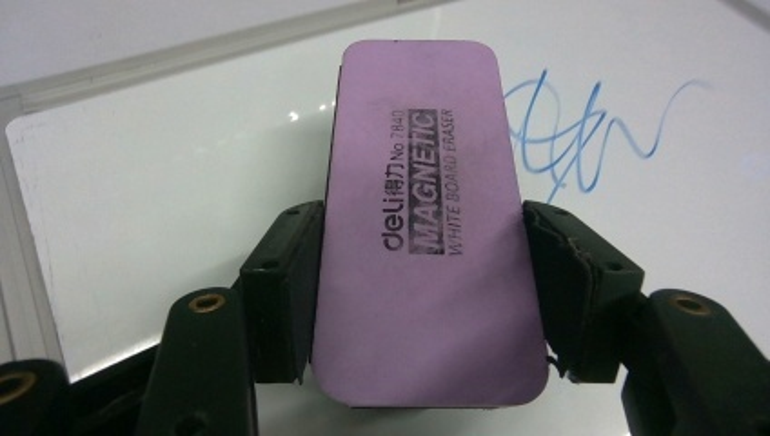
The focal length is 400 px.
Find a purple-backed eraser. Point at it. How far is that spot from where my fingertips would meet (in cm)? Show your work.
Where the fingertips would meet: at (418, 244), depth ≈ 11.4 cm
Purple-backed eraser: at (429, 342), depth ≈ 8.3 cm
Forward = object depth − fingertip depth = 8.3 − 11.4 = -3.1 cm
Right of the fingertips ≈ 0.0 cm
Down from the fingertips ≈ 1.9 cm
Total distance = √(forward² + right² + down²) = √((-3.1)² + 0.0² + 1.9²) = 3.6 cm
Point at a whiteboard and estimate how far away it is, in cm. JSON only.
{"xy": [164, 166], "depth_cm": 15.3}
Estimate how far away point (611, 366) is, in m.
0.074
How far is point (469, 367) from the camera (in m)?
0.081
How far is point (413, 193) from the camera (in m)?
0.092
